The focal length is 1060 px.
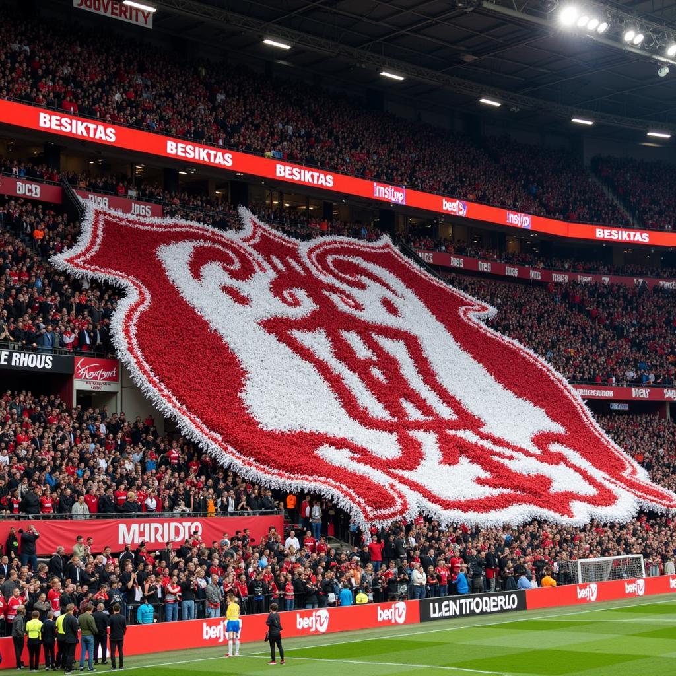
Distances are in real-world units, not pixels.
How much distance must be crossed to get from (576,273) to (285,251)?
81.3 feet

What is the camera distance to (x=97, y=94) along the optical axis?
1799 inches

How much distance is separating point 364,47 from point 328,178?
765cm

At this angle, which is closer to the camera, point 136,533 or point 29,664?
point 29,664

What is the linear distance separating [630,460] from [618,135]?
3391cm

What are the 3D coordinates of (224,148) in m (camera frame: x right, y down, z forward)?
(-5.21, -8.70, 48.66)

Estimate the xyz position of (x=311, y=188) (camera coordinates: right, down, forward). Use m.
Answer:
(-1.36, -7.58, 53.59)

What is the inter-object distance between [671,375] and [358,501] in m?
32.2

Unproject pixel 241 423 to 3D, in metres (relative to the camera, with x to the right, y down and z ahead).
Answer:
(-3.24, 2.86, 35.41)

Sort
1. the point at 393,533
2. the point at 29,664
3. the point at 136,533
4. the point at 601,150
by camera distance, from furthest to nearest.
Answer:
the point at 601,150 → the point at 393,533 → the point at 136,533 → the point at 29,664

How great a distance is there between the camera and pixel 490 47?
55281 millimetres

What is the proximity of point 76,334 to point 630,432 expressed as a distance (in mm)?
31897

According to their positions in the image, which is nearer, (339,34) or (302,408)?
(302,408)

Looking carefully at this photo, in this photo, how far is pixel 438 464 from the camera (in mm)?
38344

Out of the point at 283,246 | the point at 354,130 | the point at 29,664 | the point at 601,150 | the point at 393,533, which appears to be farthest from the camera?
the point at 601,150

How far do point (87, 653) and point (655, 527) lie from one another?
26.4 metres

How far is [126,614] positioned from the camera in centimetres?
2477

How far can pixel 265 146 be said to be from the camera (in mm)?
51719

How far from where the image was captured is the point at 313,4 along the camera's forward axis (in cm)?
4891

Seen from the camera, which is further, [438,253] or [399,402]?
[438,253]

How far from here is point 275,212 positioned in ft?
175

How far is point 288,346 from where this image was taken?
41531 millimetres

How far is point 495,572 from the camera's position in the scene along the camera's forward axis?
34.0 meters
